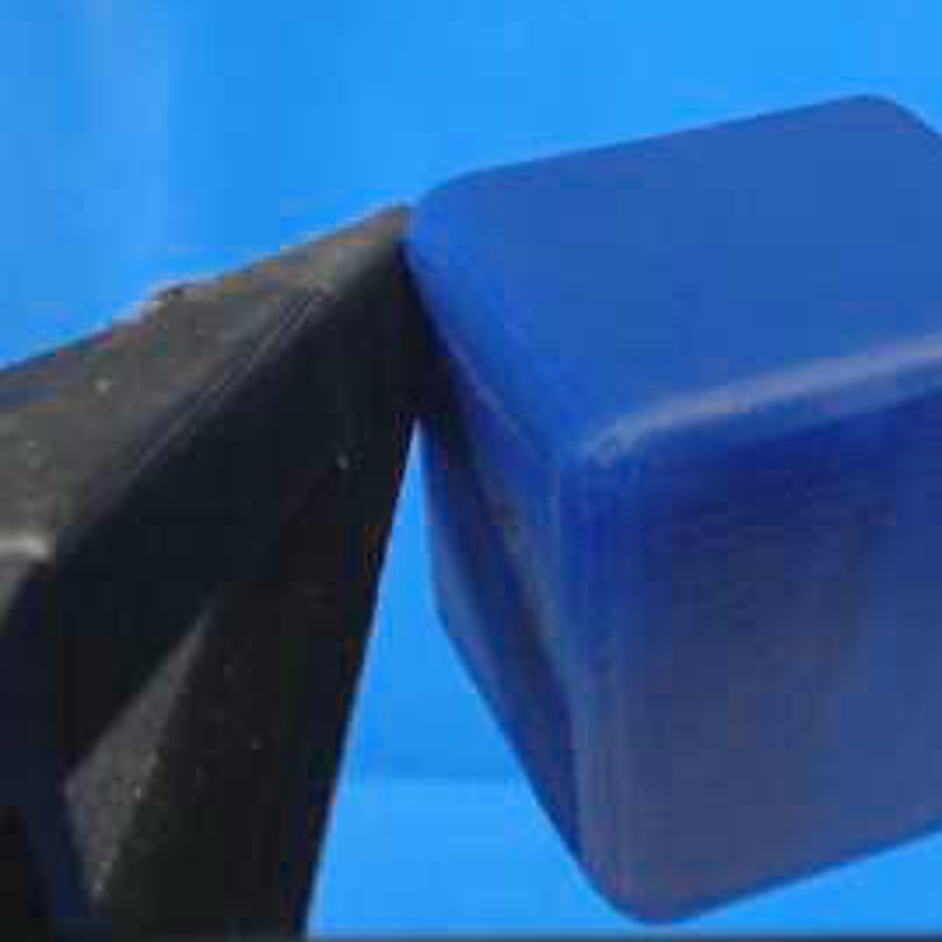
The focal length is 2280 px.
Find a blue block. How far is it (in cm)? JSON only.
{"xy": [779, 488], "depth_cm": 13.0}
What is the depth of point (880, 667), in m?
0.140
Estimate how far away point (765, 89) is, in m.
0.424
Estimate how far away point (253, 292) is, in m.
0.131
